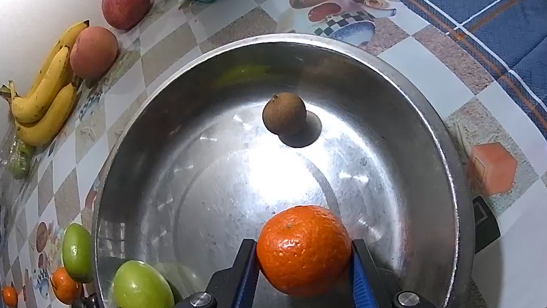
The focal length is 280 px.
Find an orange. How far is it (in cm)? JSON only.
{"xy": [305, 247], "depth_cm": 10.3}
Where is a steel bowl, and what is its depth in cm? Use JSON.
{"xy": [196, 177], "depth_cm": 18.4}
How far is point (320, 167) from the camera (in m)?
0.158
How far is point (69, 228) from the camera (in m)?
0.185
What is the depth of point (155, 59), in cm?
24.6
